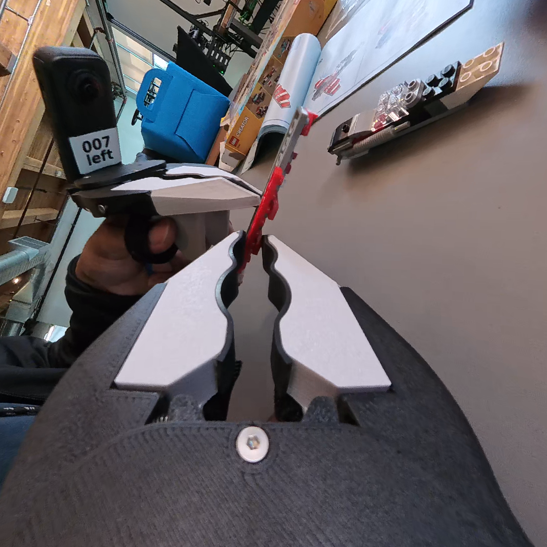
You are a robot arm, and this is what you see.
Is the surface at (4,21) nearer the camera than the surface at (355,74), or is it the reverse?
the surface at (355,74)
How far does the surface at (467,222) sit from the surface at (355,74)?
208 mm
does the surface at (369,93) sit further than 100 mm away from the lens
yes
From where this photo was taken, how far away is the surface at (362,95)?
232 mm
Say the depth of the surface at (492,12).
149 mm
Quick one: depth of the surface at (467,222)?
125 mm
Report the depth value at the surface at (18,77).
3265 mm
